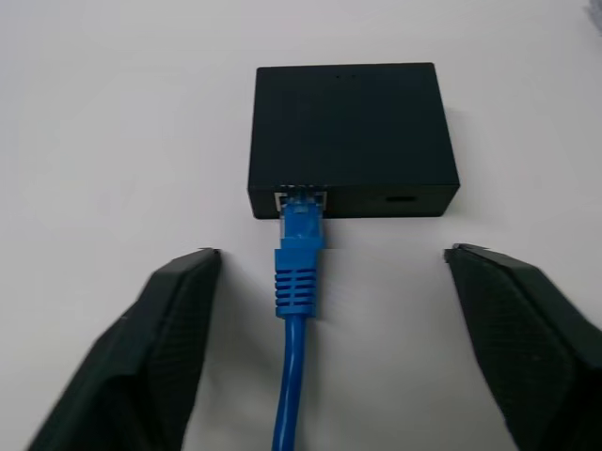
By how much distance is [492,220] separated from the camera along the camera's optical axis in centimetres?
10.8

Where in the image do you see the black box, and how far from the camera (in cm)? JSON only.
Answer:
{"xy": [348, 132], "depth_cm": 10.1}

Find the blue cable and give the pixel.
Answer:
(296, 282)

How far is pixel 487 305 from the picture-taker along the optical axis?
0.078 m

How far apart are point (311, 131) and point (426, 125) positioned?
0.031m

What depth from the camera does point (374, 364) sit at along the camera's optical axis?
92mm

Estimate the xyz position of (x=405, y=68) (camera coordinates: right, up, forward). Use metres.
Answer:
(0.032, 0.046, 0.111)

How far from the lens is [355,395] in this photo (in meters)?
0.089

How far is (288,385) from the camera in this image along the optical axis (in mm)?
83

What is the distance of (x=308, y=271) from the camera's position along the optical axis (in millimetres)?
91

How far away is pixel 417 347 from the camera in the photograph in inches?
3.65

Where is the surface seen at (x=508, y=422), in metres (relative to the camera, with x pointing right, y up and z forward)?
(0.041, -0.039, 0.072)

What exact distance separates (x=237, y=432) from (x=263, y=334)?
0.075ft

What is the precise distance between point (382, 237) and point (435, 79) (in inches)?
1.91

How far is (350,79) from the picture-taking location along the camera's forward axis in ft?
0.358

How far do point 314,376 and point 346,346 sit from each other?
0.011 meters
